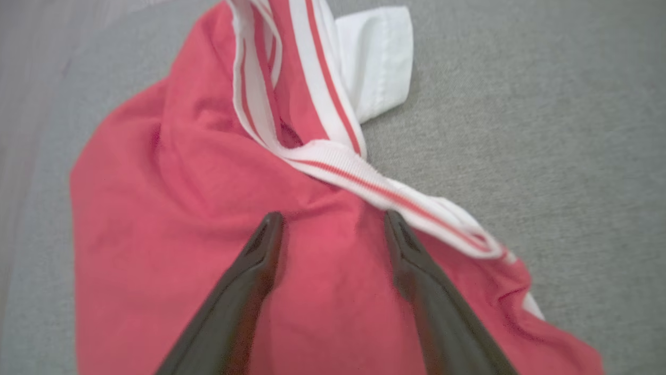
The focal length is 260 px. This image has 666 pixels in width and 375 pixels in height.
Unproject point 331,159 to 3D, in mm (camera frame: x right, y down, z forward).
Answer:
(-1, -12, 117)

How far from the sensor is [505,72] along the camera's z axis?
148mm

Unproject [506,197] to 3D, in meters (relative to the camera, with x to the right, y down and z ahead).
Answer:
(0.086, 0.005, 0.128)

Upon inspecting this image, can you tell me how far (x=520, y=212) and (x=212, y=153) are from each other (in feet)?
0.484

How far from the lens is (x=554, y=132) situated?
0.135m

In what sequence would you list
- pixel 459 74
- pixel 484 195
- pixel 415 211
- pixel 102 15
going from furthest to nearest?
pixel 102 15
pixel 459 74
pixel 484 195
pixel 415 211

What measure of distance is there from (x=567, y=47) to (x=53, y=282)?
0.345m

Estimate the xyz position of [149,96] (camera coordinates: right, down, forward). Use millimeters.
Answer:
(-105, -52, 148)

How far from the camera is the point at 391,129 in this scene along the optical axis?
0.146m

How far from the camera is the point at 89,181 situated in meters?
0.133

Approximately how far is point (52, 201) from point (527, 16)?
33.3 centimetres

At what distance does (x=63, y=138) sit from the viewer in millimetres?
182

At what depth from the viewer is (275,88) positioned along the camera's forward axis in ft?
0.439

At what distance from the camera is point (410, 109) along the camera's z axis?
0.148 metres

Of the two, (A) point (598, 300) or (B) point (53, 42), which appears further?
(B) point (53, 42)

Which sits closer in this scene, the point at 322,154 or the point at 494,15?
the point at 322,154

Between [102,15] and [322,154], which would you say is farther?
[102,15]

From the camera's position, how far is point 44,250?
0.159m

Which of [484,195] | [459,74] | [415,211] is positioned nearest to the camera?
[415,211]

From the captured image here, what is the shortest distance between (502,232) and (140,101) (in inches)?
8.11

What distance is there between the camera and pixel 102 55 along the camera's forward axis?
19.9 centimetres

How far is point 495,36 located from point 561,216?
0.365ft

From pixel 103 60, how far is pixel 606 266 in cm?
34.5
